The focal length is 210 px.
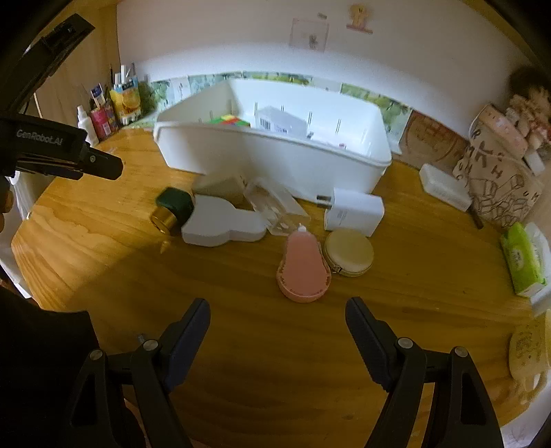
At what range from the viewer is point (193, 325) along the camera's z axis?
0.289 feet

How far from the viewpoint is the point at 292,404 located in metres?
0.133

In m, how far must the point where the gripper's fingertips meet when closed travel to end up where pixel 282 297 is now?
0.058

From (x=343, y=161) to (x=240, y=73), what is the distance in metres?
0.363

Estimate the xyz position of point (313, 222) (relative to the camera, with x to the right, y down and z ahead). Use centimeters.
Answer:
(3.8, -2.4, 23.6)

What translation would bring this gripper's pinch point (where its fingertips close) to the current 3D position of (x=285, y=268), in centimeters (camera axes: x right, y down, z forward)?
(0.4, -1.5, 5.3)

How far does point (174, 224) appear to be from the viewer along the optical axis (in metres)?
0.202

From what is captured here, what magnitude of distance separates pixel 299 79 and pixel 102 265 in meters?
0.466

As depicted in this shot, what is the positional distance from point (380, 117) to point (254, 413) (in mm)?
397

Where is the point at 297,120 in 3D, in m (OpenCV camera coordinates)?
(0.027, -0.181, 0.274)

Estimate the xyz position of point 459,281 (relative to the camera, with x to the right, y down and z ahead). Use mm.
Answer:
(239, 50, 203)

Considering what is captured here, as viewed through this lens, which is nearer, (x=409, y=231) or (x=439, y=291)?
(x=439, y=291)

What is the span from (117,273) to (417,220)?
15.26 inches

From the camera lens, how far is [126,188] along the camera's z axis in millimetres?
259

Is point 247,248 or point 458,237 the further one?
point 458,237

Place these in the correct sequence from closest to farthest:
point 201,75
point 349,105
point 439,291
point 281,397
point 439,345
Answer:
point 281,397
point 439,345
point 439,291
point 349,105
point 201,75

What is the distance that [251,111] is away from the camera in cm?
39.0

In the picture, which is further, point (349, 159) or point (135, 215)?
point (135, 215)

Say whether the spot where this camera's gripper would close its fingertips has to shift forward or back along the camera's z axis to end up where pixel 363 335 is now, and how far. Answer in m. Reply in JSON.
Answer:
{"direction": "back", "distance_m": 0.043}

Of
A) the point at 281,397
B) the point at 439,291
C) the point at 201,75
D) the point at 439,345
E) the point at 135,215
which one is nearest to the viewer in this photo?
the point at 281,397

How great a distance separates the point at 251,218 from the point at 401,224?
0.631 ft

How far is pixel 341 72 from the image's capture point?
30.2 centimetres

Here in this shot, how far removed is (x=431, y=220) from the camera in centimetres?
26.0

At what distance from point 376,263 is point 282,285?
4.28 inches

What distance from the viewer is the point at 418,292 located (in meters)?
0.193

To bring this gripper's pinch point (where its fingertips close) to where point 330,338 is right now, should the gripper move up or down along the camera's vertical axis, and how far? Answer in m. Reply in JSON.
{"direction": "down", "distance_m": 0.045}

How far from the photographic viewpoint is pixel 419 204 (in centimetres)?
27.6
